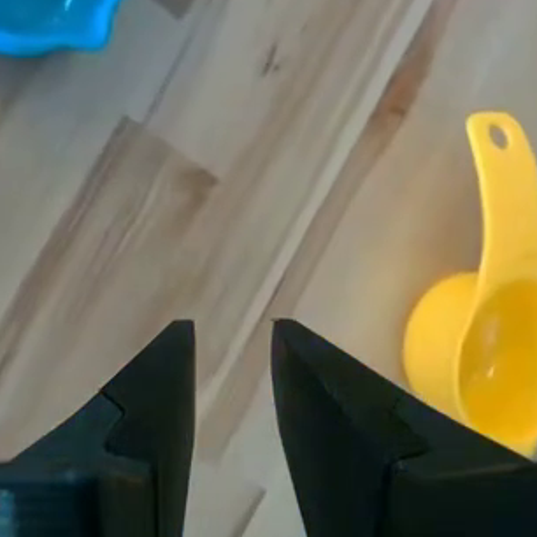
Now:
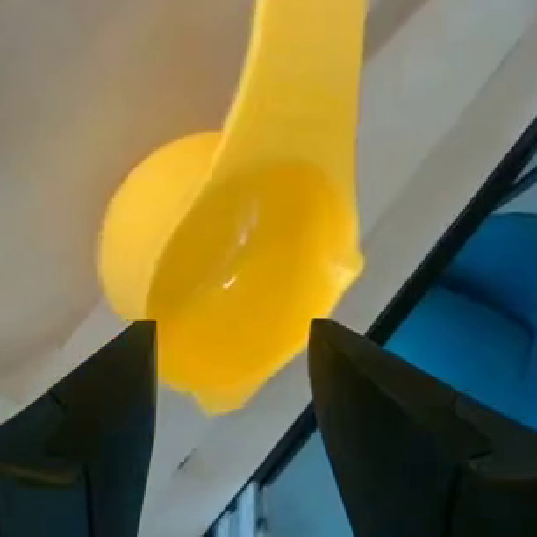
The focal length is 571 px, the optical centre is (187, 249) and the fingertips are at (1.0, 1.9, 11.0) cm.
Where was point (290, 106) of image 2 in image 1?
[514, 245]
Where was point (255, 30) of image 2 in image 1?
[485, 208]
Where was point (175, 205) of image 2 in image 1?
[457, 325]
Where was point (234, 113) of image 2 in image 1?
[484, 255]
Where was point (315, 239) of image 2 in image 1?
out of view
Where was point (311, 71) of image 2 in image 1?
[522, 224]
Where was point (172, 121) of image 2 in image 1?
[431, 270]
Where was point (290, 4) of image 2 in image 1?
[501, 191]
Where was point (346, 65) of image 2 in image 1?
out of view
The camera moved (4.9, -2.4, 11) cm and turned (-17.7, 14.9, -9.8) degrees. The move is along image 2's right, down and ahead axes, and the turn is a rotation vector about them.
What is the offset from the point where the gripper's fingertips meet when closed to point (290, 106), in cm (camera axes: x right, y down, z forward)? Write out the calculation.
Same point in image 1: (514, 245)
Lens distortion: small
Without the rotation = (514, 245) rotated by (17.7, -14.9, 9.8) degrees = (357, 114)
Shift in x = 357 - 290 = 67 px
Pixels from centre = 357 - 187 = 170 px
Depth = (focal length × move right - pixels from centre × move ahead) / shift = (571 × 4.9 - 170 × 11) / 67 = (2797.9 - 1870) / 67 = 927.9 / 67 = 13.8 cm
Right of the camera = (x - centre x) × depth / focal length = (290 - 187) × 13.8 / 571 = 2.5 cm
Down from the camera = (y - centre y) × depth / focal length = (106 - 249) × 13.8 / 571 = -3.5 cm
Offset = (right, down, depth) - fingertips = (2.5, -3.5, 13.8) - (1.0, 1.9, 11.0) = (1.5, -5.4, 2.8) cm
Between the fingers? no
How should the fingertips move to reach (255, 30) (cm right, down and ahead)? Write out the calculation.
Same point in image 1: (485, 208)
Lens distortion: small
Without the rotation = (485, 208) rotated by (17.7, -14.9, 9.8) degrees = (343, 73)
Shift in x = 343 - 255 = 88 px
Pixels from centre = 343 - 187 = 156 px
Depth = (focal length × move right - pixels from centre × move ahead) / shift = (571 × 4.9 - 156 × 11) / 88 = (2797.9 - 1716) / 88 = 1081.9 / 88 = 12.3 cm
Right of the camera = (x - centre x) × depth / focal length = (255 - 187) × 12.3 / 571 = 1.5 cm
Down from the camera = (y - centre y) × depth / focal length = (30 - 249) × 12.3 / 571 = -4.7 cm
Offset = (right, down, depth) - fingertips = (1.5, -4.7, 12.3) - (1.0, 1.9, 11.0) = (0.5, -6.6, 1.3) cm
Between the fingers? no
